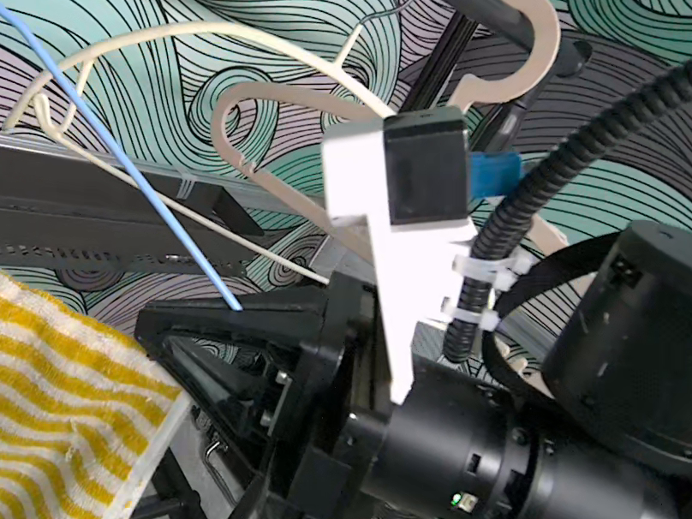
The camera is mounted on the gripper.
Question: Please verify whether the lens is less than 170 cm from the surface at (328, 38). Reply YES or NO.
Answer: YES

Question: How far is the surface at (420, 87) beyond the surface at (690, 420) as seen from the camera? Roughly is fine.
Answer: 79 cm

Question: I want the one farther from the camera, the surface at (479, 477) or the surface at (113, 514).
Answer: the surface at (113, 514)

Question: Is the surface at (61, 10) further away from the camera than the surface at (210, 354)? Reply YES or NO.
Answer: YES

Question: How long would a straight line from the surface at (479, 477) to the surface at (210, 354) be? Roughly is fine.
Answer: 11 cm

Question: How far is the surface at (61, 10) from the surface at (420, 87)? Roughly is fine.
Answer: 60 cm

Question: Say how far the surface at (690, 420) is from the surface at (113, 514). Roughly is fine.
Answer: 23 cm

